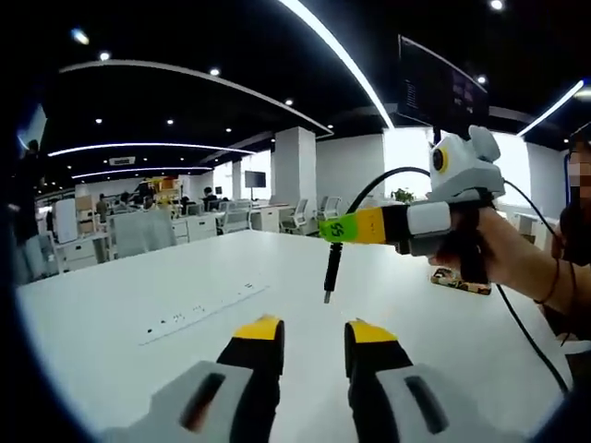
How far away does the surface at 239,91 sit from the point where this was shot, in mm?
Roughly 2580 mm.
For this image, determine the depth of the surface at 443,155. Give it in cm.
14.3 cm from the camera.
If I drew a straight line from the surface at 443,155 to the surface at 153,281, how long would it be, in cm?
They're about 60.2 cm apart.
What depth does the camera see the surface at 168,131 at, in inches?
That's 129.8 in.
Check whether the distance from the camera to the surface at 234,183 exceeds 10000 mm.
nope
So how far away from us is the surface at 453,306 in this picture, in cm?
Its depth is about 25.0 cm.
